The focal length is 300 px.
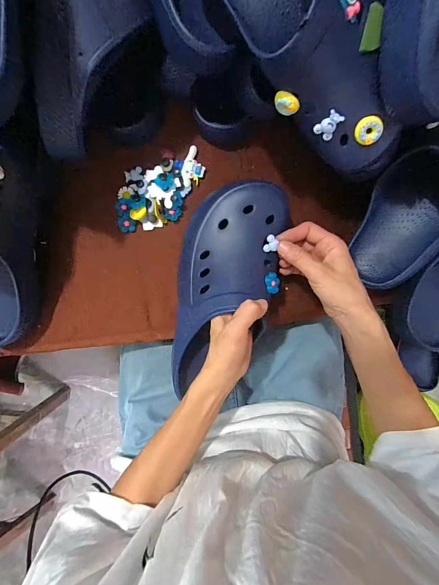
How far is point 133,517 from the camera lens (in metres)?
0.307

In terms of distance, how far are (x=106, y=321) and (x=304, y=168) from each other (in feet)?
1.174

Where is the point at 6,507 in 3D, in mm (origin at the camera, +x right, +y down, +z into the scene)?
(-726, 731, 1025)

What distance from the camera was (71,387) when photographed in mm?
1062

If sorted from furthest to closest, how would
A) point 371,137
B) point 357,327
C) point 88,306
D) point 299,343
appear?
point 299,343 → point 88,306 → point 357,327 → point 371,137

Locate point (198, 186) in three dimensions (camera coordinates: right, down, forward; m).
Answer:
(-0.029, -0.152, 0.419)

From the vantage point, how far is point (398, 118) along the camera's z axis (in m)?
0.259

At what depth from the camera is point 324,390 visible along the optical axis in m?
0.519

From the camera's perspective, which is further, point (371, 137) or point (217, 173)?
point (217, 173)

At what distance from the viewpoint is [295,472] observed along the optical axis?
369 mm

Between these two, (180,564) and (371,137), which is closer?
(180,564)

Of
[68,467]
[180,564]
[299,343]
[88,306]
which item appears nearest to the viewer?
[180,564]

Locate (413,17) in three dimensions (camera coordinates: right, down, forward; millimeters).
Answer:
(141, -200, 211)

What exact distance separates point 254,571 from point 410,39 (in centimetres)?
40.1

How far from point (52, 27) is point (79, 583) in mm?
459

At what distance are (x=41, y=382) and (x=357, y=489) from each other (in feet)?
3.606

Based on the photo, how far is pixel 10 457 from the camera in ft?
3.432

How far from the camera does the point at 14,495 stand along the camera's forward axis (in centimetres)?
104.2

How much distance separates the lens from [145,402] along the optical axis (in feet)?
1.569

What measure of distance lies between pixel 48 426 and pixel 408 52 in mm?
1310

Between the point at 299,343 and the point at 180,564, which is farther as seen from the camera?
the point at 299,343

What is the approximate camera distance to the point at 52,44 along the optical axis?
0.865 feet

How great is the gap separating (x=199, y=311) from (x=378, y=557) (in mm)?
260
